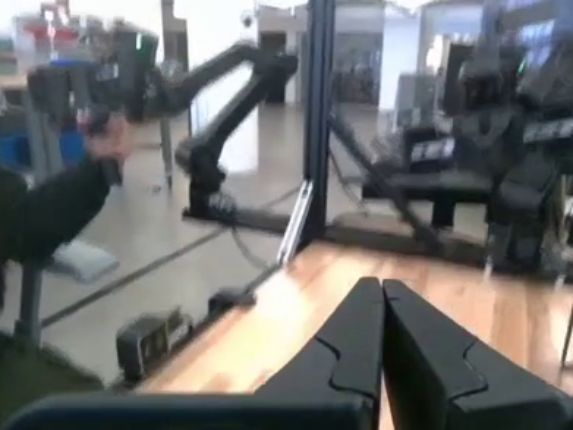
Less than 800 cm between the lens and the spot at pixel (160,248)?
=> Yes
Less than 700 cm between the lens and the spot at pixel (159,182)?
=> Yes
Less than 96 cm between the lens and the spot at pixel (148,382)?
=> Yes
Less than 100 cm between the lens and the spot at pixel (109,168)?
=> Yes
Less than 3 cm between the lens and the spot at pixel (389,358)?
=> No
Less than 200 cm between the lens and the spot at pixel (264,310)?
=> Yes
